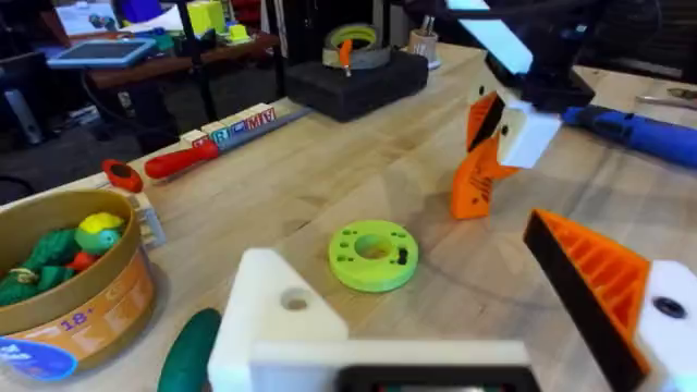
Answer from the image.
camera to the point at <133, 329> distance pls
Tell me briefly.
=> About 333 mm.
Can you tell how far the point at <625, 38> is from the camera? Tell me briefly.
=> Somewhere near 1419 mm.
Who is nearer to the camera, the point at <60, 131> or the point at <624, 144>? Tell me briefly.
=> The point at <624, 144> is closest.
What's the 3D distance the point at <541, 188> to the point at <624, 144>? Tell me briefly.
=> 179 mm or so.
